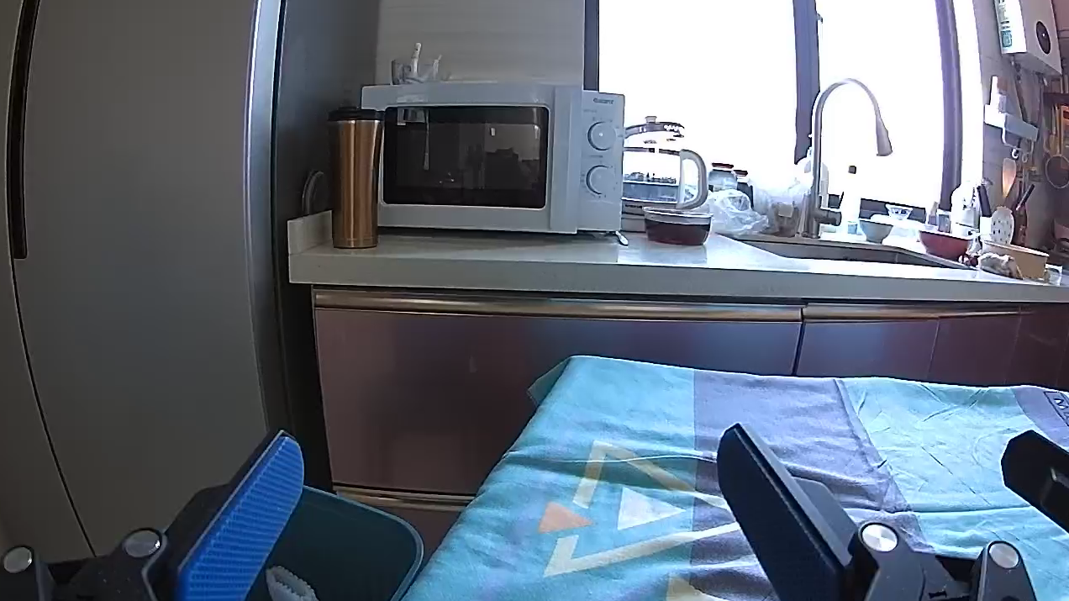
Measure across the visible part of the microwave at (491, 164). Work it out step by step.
Physical size ≈ 24.3 cm
Opposite edges: (489, 229), (494, 82)
Size in the image = √((494 − 489)² + (229 − 82)²) = 147 px
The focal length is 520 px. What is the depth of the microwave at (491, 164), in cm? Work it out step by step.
Distance from the camera = focal length × physical size / size in the image = 520 × 24.3 / 147 = 86.0 cm
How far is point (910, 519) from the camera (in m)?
0.248
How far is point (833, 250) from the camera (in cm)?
113.6
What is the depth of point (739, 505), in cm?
9.4
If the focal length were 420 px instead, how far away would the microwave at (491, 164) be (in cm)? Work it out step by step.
Distance from the camera = focal length × physical size / size in the image = 420 × 24.3 / 147 = 69.4 cm
